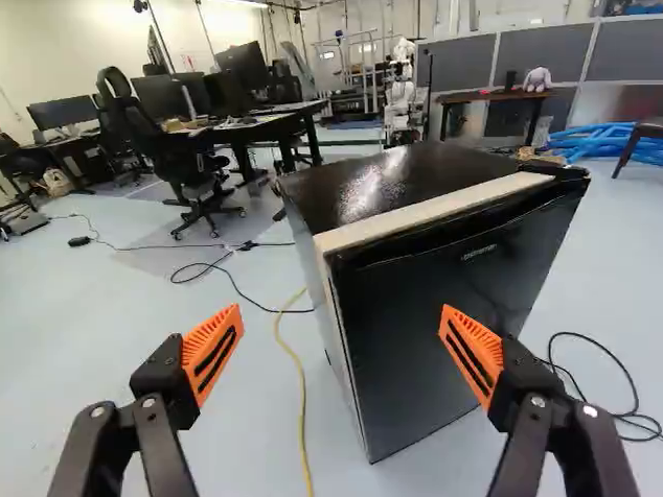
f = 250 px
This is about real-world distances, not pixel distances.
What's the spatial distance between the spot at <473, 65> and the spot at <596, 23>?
They're about 3.6 ft apart.
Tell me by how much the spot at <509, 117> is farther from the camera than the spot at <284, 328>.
Close to 4.9 ft.
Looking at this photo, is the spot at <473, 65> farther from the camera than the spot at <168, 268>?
yes
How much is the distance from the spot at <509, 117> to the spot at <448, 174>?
~10.2 ft
